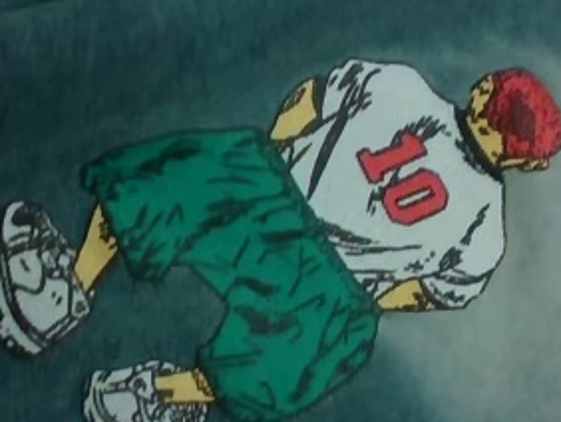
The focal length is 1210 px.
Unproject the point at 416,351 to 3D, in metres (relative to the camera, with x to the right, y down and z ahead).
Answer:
(0.028, 0.029, 0.258)

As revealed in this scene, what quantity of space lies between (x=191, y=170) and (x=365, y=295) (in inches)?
1.82

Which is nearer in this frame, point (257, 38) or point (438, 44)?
point (257, 38)

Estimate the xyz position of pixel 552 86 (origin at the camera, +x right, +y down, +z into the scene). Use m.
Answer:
(0.068, -0.031, 0.323)

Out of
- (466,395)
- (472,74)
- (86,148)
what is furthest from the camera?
(472,74)

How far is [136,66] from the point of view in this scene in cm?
23.0

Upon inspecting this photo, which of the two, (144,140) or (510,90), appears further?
(510,90)

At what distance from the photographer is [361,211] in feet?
0.876

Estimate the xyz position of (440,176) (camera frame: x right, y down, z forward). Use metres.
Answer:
(0.036, -0.008, 0.286)

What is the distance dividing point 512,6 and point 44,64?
0.145 meters

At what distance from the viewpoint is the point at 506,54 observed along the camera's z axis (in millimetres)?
315

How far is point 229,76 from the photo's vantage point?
9.88 inches

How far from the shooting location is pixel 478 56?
30.8 cm

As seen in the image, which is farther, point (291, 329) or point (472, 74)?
point (472, 74)

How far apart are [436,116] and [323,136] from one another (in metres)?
0.037

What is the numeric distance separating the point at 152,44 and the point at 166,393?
6.6 cm

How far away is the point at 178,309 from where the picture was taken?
22.5 centimetres

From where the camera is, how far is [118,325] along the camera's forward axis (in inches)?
8.52

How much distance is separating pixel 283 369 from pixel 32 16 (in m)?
0.081

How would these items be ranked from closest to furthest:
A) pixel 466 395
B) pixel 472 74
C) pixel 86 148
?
pixel 86 148 → pixel 466 395 → pixel 472 74

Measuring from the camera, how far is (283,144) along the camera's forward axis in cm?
26.0

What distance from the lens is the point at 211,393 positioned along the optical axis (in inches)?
8.74

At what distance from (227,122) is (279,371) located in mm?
53
